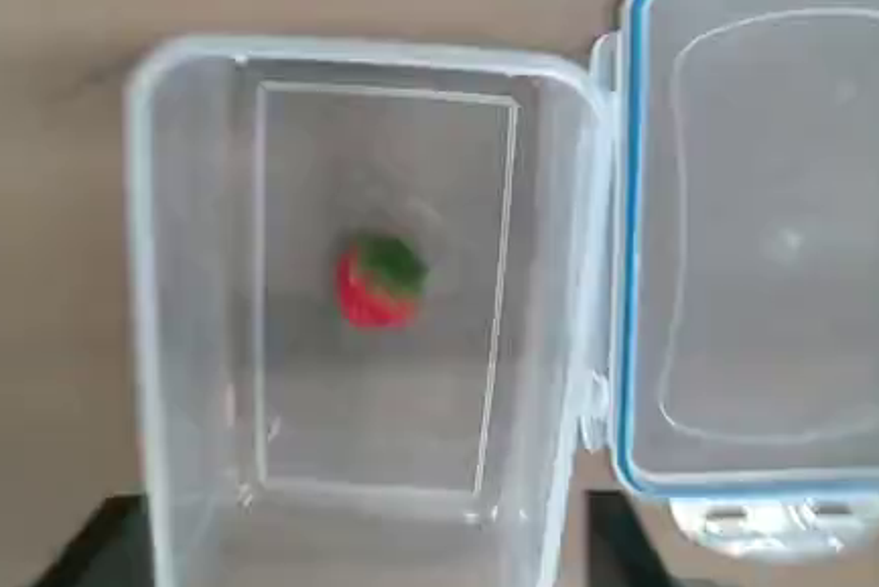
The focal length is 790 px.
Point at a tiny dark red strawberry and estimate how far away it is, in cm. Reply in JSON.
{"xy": [376, 279], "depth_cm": 27.9}
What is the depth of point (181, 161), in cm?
28.3
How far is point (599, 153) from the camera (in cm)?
24.5
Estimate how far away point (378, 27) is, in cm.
27.5
